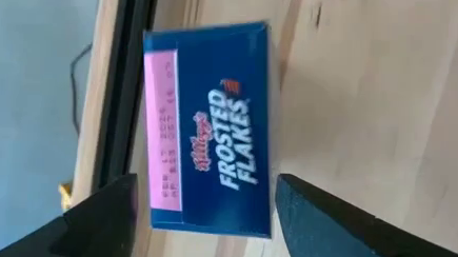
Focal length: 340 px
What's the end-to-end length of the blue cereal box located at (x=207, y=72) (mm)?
66 mm

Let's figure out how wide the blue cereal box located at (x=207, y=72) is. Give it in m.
0.040 m

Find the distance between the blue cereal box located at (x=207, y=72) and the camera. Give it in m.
0.108 m

